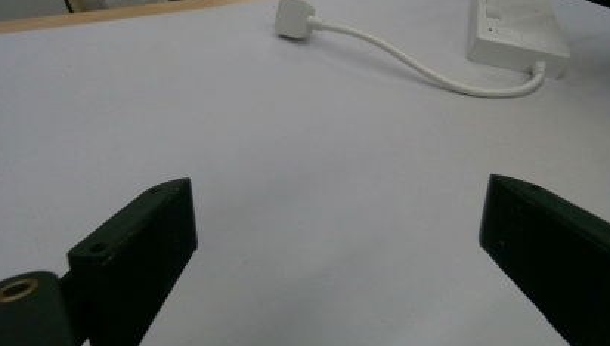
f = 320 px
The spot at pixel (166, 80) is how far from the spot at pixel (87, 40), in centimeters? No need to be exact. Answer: 12 cm
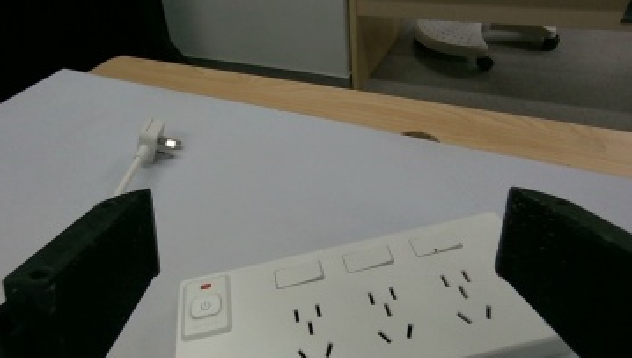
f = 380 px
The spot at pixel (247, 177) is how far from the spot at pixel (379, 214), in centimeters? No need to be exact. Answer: 12 cm
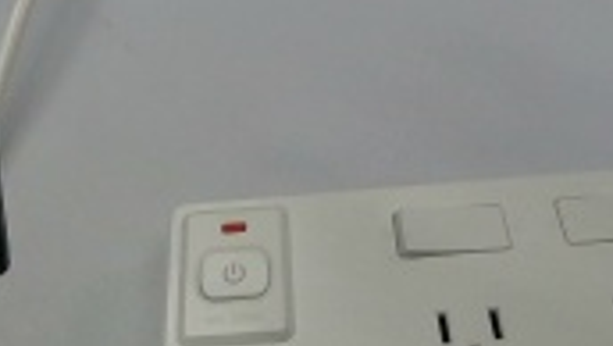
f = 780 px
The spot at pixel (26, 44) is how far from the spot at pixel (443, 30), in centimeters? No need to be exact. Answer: 16 cm
